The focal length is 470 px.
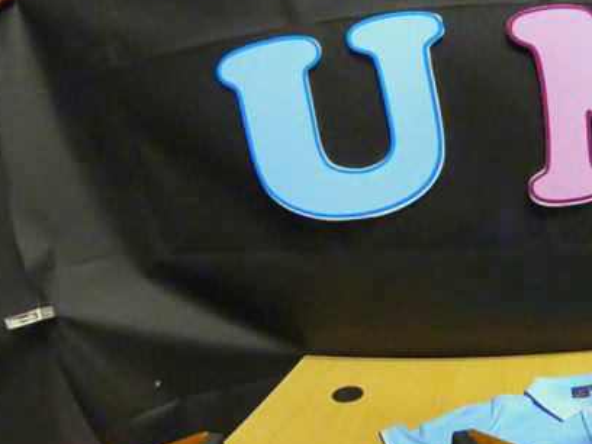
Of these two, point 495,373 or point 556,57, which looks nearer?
point 556,57

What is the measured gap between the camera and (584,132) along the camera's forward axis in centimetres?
52.8

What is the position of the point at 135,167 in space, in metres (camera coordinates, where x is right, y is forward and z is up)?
(-0.283, 0.781, 0.109)

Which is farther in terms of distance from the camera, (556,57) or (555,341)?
(555,341)

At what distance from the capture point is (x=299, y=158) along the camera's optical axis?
678 mm

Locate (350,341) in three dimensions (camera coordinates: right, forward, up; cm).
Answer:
(9.6, 80.6, -24.5)

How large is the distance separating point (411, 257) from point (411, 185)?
0.443ft

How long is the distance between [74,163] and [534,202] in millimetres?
776

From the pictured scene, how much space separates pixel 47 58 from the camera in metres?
0.74

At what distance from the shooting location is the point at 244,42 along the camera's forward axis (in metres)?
0.65

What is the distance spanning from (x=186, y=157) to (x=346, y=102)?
28.5cm

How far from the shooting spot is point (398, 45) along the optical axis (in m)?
0.58

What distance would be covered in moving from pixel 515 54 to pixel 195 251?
62.4 centimetres

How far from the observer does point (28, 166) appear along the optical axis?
0.75m

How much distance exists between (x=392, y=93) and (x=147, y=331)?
630 mm

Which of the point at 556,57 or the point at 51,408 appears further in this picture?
the point at 51,408

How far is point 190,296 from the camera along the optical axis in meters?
0.85

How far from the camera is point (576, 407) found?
53.1 centimetres

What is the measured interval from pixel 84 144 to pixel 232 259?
1.196 ft

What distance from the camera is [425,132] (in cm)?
60.2

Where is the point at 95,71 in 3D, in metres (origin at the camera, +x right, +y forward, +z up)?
(-0.361, 0.735, 0.302)
